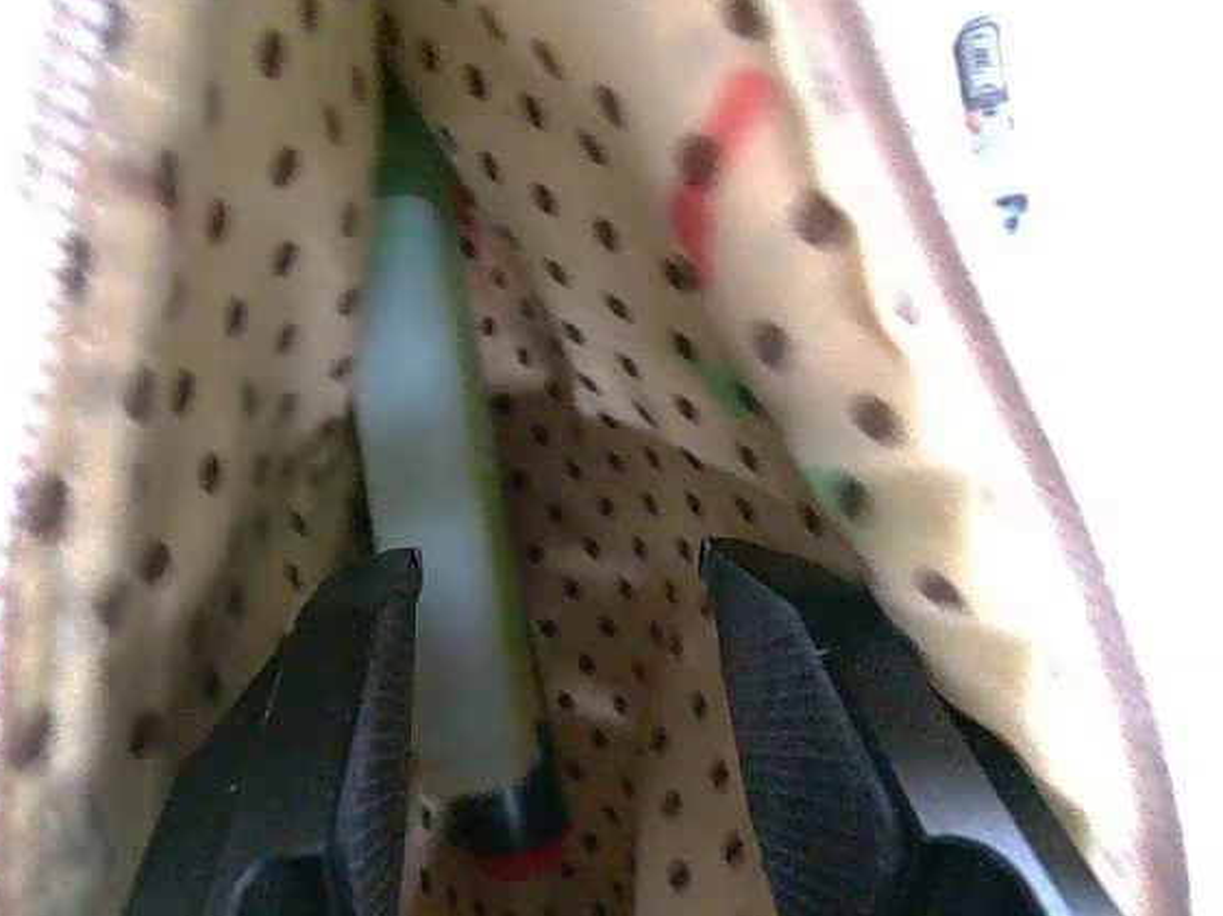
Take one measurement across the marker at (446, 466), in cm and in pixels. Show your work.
True span ≈ 2.0 cm
Opposite edges: (367, 481), (495, 457)
Apparent span = sqrt((495 - 367)^2 + (481 - 457)^2) = 130 px
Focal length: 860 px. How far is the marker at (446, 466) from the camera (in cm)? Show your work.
Distance from the camera = focal length * true span / apparent span = 860 * 2.0 / 130 = 13.2 cm
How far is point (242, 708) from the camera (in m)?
0.066
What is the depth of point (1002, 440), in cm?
6.4
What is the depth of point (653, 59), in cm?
6.5
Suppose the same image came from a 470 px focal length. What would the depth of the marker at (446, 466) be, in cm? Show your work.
Distance from the camera = focal length * true span / apparent span = 470 * 2.0 / 130 = 7.2 cm
